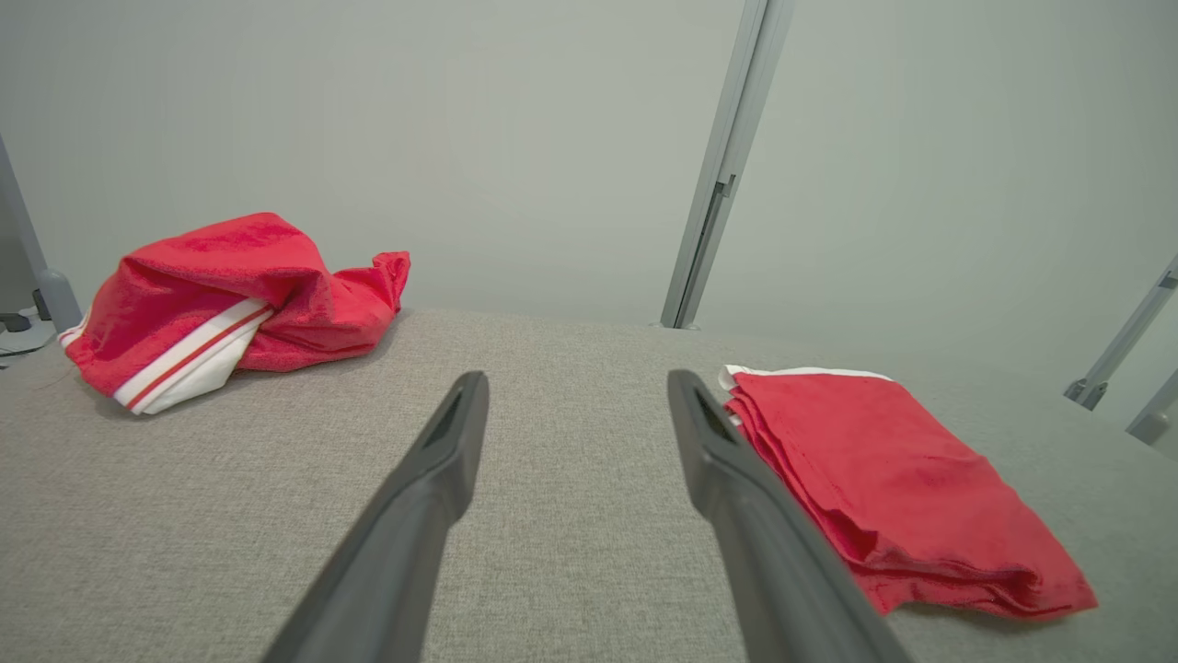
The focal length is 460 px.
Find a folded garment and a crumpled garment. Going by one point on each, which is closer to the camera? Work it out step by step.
Folded garment: at (884, 480), depth ≈ 24.8 cm
Crumpled garment: at (220, 305), depth ≈ 27.5 cm
Compare the depths: 24.8 < 27.5
Closer: folded garment
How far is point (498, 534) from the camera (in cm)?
22.1
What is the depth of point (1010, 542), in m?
0.218
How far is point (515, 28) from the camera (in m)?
0.574
